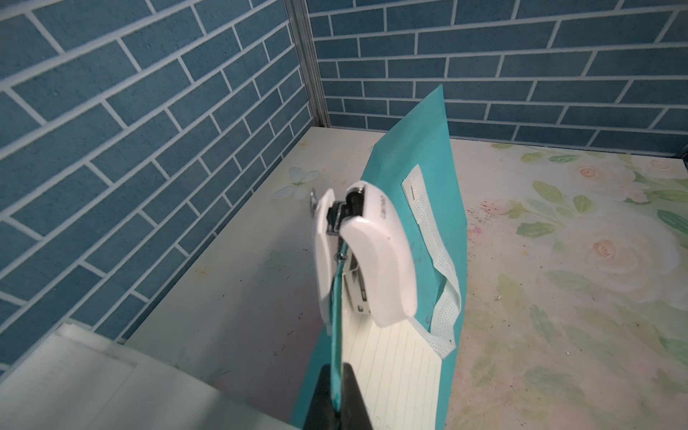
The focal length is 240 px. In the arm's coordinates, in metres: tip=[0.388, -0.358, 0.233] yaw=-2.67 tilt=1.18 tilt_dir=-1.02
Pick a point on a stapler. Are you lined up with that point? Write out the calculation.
Stapler: at (376, 257)
Spot straight below the gripper: (336, 367)
Gap right in the picture ≈ 0.021 m
Gap up in the picture ≈ 0.031 m
Picture right, in the arm's axes = (cos(yaw), sin(yaw)) = (cos(-2.67), sin(-2.67)) = (-0.891, -0.454)
Picture up, in the arm's axes = (-sin(yaw), cos(yaw)) = (0.454, -0.891)
Move = gap right × picture right + gap up × picture up = 0.021 × (-0.891, -0.454) + 0.031 × (0.454, -0.891) = (-0.005, -0.037) m
Goal = tip + move = (0.388, -0.358) + (-0.005, -0.037) = (0.383, -0.395) m
Distance to move = √((-0.005)² + (-0.037)²) = 0.037 m
Lined up (within 0.02 m)? 0.037 ≥ 0.02, so no
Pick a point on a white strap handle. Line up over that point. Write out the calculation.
White strap handle: at (423, 213)
Spot straight below the gripper: (336, 367)
Gap right in the picture ≈ 0.064 m
Gap up in the picture ≈ 0.116 m
Picture right, in the arm's axes = (cos(yaw), sin(yaw)) = (cos(-2.67), sin(-2.67)) = (-0.891, -0.454)
Picture up, in the arm's axes = (-sin(yaw), cos(yaw)) = (0.454, -0.891)
Move = gap right × picture right + gap up × picture up = 0.064 × (-0.891, -0.454) + 0.116 × (0.454, -0.891) = (-0.004, -0.132) m
Goal = tip + move = (0.388, -0.358) + (-0.004, -0.132) = (0.384, -0.490) m
Distance to move = √((-0.004)² + (-0.132)²) = 0.132 m
Lined up already (within 0.02 m)? 0.132 ≥ 0.02, so no
